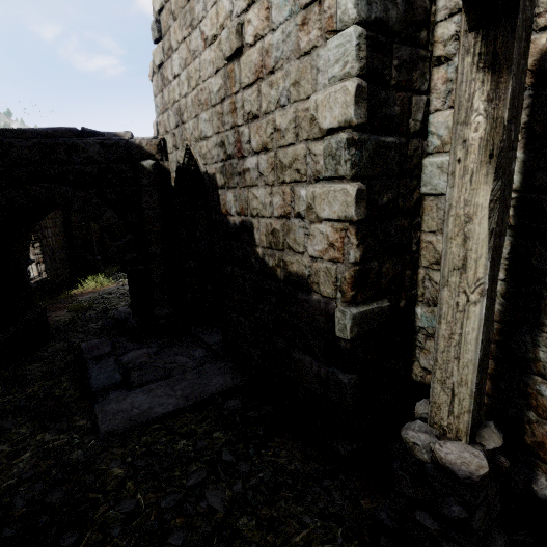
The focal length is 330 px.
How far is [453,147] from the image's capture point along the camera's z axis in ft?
7.13

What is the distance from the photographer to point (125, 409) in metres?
4.78

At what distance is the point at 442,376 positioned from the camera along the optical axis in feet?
8.16

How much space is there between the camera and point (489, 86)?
6.51ft

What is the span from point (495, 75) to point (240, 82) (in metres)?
3.32

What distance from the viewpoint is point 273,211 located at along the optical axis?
4275mm

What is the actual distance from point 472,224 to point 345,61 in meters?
1.85

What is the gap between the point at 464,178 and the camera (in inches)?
85.0

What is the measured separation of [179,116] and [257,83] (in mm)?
2871

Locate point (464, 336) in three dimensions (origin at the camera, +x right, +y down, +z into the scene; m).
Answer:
(1.29, 0.43, 2.33)

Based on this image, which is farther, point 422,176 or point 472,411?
point 422,176

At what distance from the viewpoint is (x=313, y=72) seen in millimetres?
3326

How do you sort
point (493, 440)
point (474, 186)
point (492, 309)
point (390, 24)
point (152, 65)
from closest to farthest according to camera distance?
1. point (474, 186)
2. point (492, 309)
3. point (493, 440)
4. point (390, 24)
5. point (152, 65)

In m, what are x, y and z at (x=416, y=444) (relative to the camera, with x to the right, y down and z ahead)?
(1.07, 1.29, 2.57)

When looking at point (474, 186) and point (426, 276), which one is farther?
point (426, 276)

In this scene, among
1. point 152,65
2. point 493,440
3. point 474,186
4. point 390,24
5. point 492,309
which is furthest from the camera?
point 152,65

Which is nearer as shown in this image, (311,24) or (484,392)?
(484,392)

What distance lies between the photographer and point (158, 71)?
688 cm

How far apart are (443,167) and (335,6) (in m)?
1.83

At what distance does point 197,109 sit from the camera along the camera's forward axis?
18.5 feet

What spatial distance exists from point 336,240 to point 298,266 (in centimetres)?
73

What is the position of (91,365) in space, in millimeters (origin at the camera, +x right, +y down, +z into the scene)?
(-3495, 1768, 6153)

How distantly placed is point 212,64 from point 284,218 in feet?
9.23
